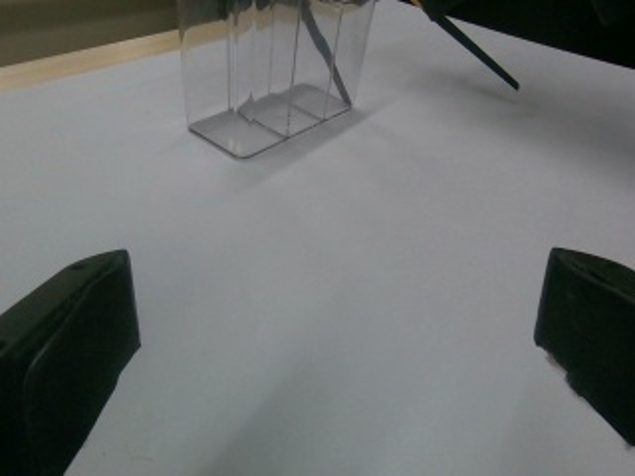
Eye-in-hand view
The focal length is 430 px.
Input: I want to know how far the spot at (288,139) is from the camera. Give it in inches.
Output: ~11.8in.
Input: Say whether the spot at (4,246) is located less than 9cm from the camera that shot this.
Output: No.
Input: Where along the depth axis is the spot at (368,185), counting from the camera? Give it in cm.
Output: ~27.1cm.
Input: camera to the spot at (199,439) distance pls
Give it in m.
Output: ~0.146m.
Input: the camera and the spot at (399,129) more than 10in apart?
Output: Yes.
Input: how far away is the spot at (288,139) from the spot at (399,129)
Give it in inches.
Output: ~3.5in.
